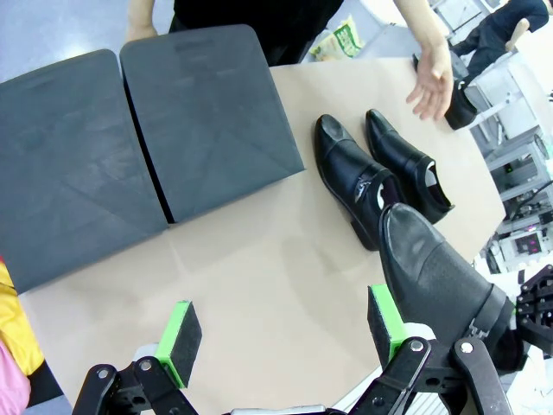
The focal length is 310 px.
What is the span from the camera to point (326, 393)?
0.453 m

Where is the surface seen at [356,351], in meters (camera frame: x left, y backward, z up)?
(-0.135, -0.497, -0.239)

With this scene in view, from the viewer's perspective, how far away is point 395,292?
29.5 cm

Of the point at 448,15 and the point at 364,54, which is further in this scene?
the point at 448,15

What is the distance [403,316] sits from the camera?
11.74 inches

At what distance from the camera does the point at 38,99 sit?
0.280 meters

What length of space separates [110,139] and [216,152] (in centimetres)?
13.9

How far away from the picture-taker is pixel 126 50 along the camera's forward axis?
1.101ft

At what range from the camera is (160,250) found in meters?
0.412

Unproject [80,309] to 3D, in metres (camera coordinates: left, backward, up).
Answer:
(0.261, -0.344, -0.127)

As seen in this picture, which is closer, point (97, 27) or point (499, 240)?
point (97, 27)

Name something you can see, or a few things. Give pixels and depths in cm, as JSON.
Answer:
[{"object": "stand", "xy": [208, 121], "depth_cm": 39.7}]

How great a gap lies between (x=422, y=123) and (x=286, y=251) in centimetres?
54.6

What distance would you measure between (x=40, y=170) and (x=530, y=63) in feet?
10.618

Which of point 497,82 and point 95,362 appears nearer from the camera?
point 95,362

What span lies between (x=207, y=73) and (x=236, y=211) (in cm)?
20.9

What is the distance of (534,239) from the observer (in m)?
2.052

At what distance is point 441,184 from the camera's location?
72.0 cm
